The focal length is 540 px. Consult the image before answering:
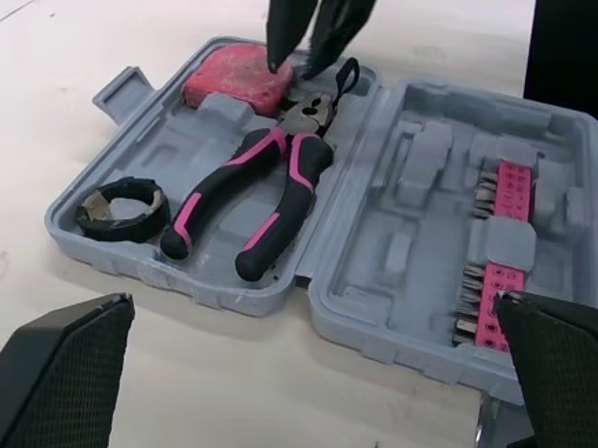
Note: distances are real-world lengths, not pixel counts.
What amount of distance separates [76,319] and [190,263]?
169 mm

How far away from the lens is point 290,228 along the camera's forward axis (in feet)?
0.80

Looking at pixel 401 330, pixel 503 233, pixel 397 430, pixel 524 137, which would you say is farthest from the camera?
pixel 524 137

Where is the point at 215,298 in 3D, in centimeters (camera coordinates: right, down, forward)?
(-3.6, 3.1, 22.3)

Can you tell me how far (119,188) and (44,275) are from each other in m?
0.06

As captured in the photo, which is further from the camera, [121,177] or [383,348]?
[121,177]

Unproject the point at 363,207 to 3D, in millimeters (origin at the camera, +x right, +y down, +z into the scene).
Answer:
(30, -8, 262)

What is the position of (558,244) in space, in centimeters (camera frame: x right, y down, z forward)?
(12.4, 1.0, 26.2)

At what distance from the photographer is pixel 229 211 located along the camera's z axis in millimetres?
270

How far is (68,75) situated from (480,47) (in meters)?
0.30

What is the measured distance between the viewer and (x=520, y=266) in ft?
0.78

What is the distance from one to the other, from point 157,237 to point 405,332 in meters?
0.12

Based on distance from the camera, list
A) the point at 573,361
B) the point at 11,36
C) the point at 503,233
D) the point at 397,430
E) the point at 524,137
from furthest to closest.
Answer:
the point at 11,36 → the point at 524,137 → the point at 503,233 → the point at 397,430 → the point at 573,361

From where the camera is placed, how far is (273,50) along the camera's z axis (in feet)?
0.82

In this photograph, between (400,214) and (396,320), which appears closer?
(396,320)

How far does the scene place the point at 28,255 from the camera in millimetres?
253

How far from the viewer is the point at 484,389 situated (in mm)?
204

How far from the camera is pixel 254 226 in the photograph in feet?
0.87

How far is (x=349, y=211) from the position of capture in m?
0.26

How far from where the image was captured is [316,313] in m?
0.21

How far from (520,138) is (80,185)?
0.25 meters

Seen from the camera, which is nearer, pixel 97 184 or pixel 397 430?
pixel 397 430

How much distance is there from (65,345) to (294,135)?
23.6 centimetres
